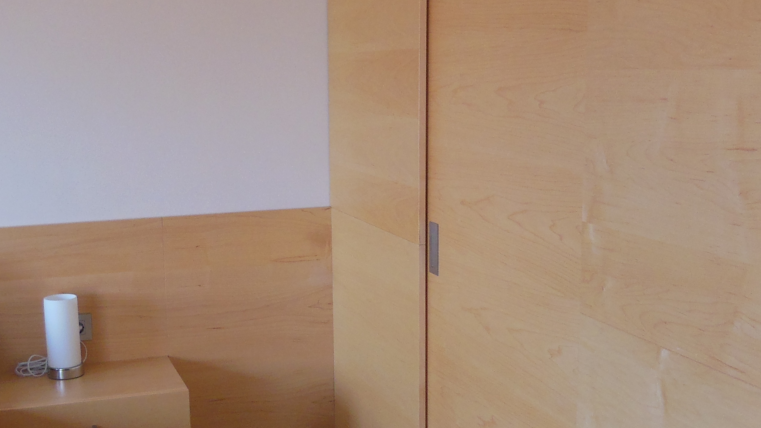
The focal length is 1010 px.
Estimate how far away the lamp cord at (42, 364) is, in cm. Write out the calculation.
Opposite edges: (15, 374), (87, 357)
Physical size ~ 23.1 cm
Size in the image = sqrt((87 - 15)**2 + (374 - 357)**2) = 74 px
Depth = focal length * physical size / size in the image = 1010 * 23.1 / 74 = 315.3 cm
